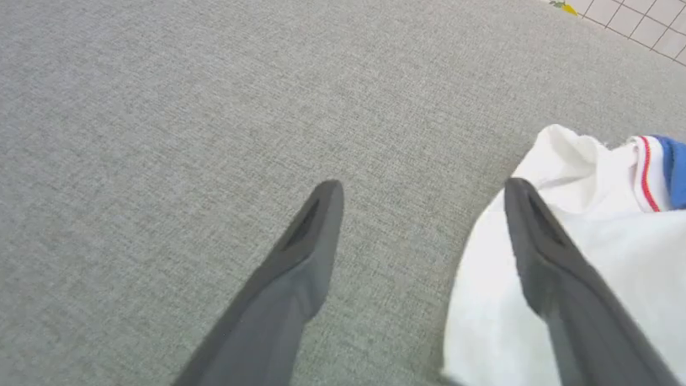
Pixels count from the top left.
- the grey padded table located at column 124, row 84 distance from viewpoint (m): 0.195
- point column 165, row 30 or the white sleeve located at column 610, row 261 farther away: point column 165, row 30
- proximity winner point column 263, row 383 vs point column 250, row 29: point column 263, row 383
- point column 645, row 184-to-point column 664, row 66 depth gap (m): 0.121
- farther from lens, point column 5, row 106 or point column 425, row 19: point column 425, row 19
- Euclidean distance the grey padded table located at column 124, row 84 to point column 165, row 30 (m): 0.045
